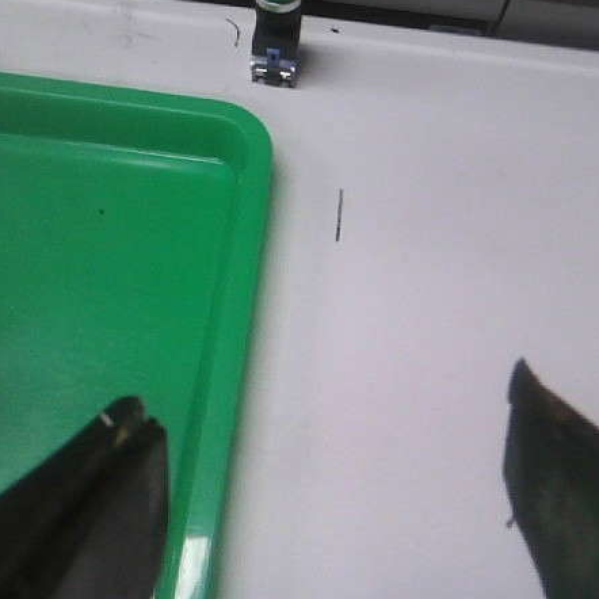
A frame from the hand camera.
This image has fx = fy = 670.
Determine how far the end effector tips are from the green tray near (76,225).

30.1cm

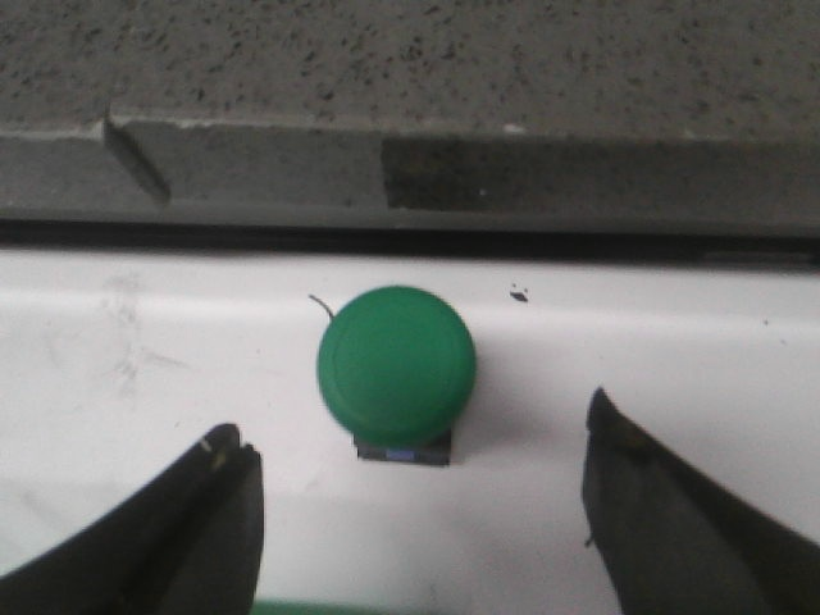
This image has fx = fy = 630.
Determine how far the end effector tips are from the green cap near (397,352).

3.9cm

